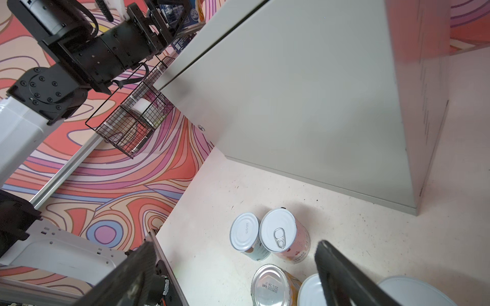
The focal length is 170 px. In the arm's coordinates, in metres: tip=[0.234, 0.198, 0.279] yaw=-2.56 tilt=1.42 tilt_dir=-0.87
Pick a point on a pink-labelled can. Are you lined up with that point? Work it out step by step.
Pink-labelled can: at (284, 236)
Spot straight below the gripper: below the picture
Error right in the picture ≈ -0.044 m
Error up in the picture ≈ 0.107 m
Picture right, in the arm's axes = (cos(yaw), sin(yaw)) = (cos(-2.56), sin(-2.56)) = (-0.836, -0.549)
Picture up, in the arm's axes = (-sin(yaw), cos(yaw)) = (0.549, -0.836)
Move = error right * picture right + error up * picture up = -0.044 * (-0.836, -0.549) + 0.107 * (0.549, -0.836) = (0.096, -0.065) m
Target = tip + move = (0.234, 0.198) + (0.096, -0.065) = (0.330, 0.133) m
Distance to move = sqrt(0.096^2 + (-0.065)^2) = 0.116 m
Lined up (within 0.02 m)? 0.116 >= 0.02, so no
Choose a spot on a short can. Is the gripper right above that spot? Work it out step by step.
Short can: at (245, 241)
Spot straight below the gripper: below the picture
Error right in the picture ≈ -0.126 m
Error up in the picture ≈ 0.125 m
Picture right, in the arm's axes = (cos(yaw), sin(yaw)) = (cos(-2.56), sin(-2.56)) = (-0.836, -0.549)
Picture up, in the arm's axes = (-sin(yaw), cos(yaw)) = (0.549, -0.836)
Move = error right * picture right + error up * picture up = -0.126 * (-0.836, -0.549) + 0.125 * (0.549, -0.836) = (0.174, -0.035) m
Target = tip + move = (0.234, 0.198) + (0.174, -0.035) = (0.408, 0.163) m
Distance to move = sqrt(0.174^2 + (-0.035)^2) = 0.177 m
Lined up (within 0.02 m)? 0.177 >= 0.02, so no
